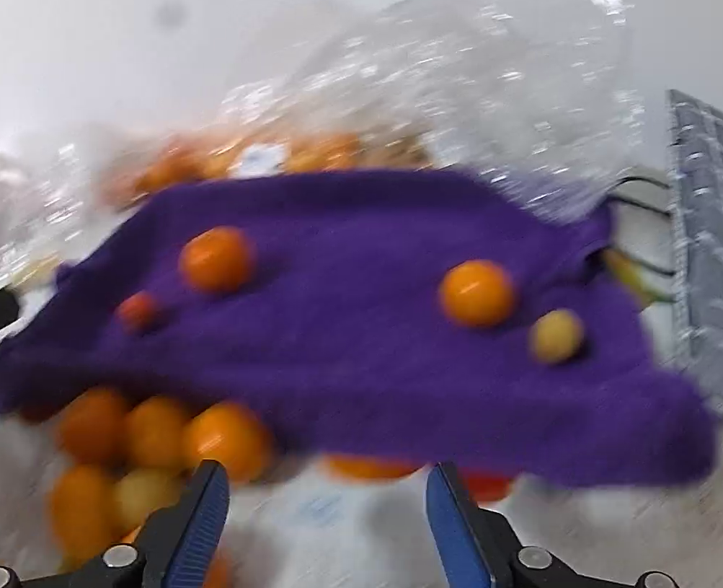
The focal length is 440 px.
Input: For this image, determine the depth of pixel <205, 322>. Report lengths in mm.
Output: 250 mm
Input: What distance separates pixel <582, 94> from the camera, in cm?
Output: 26.1 cm
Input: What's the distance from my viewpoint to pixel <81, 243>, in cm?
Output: 37.7 cm
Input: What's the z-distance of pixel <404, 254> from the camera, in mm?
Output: 280 mm
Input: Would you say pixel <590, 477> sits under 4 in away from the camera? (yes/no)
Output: no
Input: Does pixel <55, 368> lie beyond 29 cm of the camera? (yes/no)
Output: no
